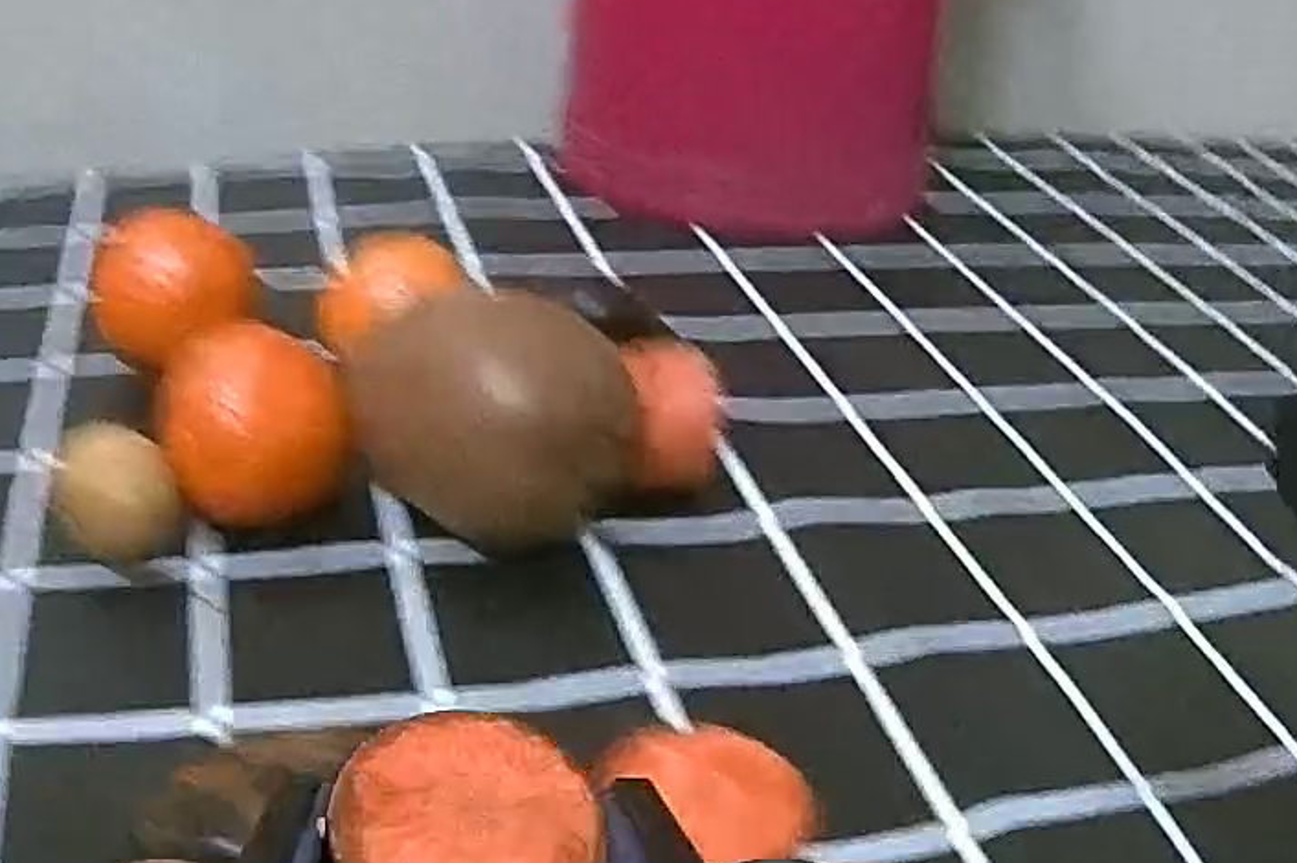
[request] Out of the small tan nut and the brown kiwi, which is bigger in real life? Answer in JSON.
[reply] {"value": "brown kiwi"}
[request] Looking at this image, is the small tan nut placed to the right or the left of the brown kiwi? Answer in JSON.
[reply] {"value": "left"}
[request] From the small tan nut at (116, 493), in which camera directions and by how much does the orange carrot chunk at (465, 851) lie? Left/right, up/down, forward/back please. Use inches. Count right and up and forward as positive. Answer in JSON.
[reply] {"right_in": 2.7, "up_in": -1.3, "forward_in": -5.1}
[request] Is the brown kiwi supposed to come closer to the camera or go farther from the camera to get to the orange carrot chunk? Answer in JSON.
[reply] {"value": "closer"}
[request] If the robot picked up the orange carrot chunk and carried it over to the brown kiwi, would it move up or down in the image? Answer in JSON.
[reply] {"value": "up"}
